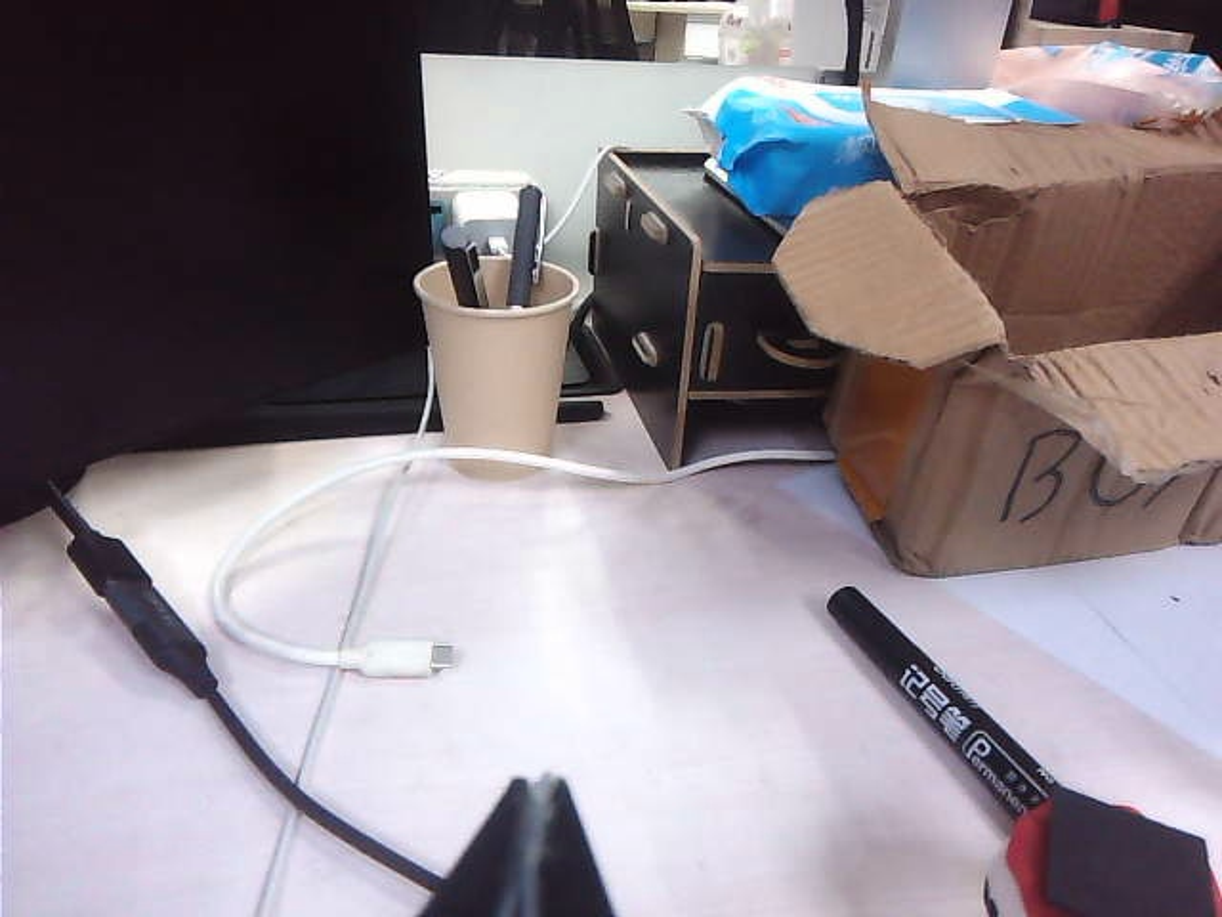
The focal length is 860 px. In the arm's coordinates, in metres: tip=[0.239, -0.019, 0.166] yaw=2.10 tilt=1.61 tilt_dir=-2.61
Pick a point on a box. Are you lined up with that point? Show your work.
Box: at (1032, 440)
Spot straight below the gripper: below the image
Error right in the image: about 0.168 m
Error up in the image: about 0.239 m
Image right, in the arm's axes = (cos(yaw), sin(yaw)) = (cos(2.10), sin(2.10)) = (-0.505, 0.863)
Image up, in the arm's axes = (-sin(yaw), cos(yaw)) = (-0.863, -0.505)
Move = error right * image right + error up * image up = 0.168 * (-0.505, 0.863) + 0.239 * (-0.863, -0.505) = (-0.291, 0.024) m
Target = tip + move = (0.239, -0.019) + (-0.291, 0.024) = (-0.052, 0.005) m
Length of the move = sqrt((-0.291)^2 + 0.024^2) = 0.292 m
Lined up (within 0.02 m)? 0.292 >= 0.02, so no
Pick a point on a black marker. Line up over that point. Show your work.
Black marker: at (936, 698)
Spot straight below the gripper: below the image
Error right in the image: about 0.122 m
Error up in the image: about 0.165 m
Image right, in the arm's axes = (cos(yaw), sin(yaw)) = (cos(2.10), sin(2.10)) = (-0.505, 0.863)
Image up, in the arm's axes = (-sin(yaw), cos(yaw)) = (-0.863, -0.505)
Move = error right * image right + error up * image up = 0.122 * (-0.505, 0.863) + 0.165 * (-0.863, -0.505) = (-0.204, 0.022) m
Target = tip + move = (0.239, -0.019) + (-0.204, 0.022) = (0.035, 0.003) m
Length of the move = sqrt((-0.204)^2 + 0.022^2) = 0.205 m
Lined up before the move (within 0.02 m)? 0.205 >= 0.02, so no
